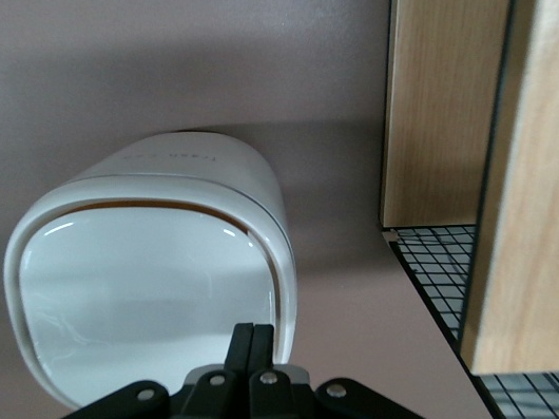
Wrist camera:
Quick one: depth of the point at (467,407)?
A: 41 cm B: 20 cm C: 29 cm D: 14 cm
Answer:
A
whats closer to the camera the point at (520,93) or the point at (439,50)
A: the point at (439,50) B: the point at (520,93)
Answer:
B
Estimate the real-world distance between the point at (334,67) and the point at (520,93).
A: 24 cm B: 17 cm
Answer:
B
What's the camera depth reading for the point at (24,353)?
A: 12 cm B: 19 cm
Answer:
B
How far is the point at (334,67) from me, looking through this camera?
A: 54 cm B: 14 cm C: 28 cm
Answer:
C
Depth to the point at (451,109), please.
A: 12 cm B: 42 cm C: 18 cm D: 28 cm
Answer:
D
